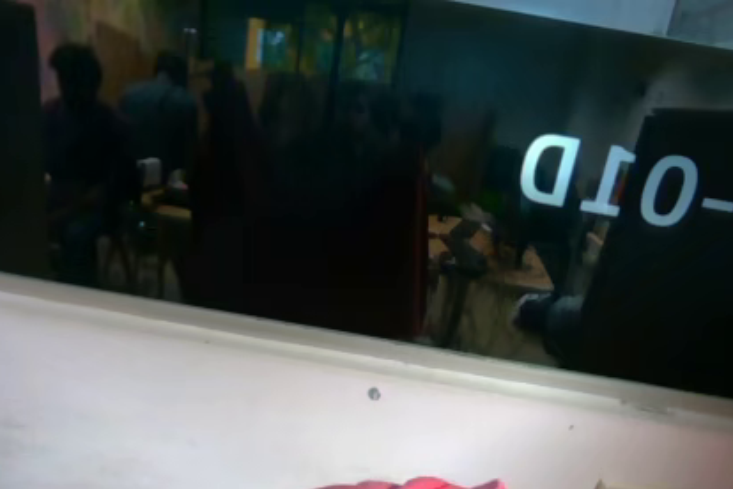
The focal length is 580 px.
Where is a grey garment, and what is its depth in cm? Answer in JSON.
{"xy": [158, 105], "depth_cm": 72.8}
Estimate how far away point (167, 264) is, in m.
0.799
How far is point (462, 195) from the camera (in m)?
0.740
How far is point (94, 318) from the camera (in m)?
0.778
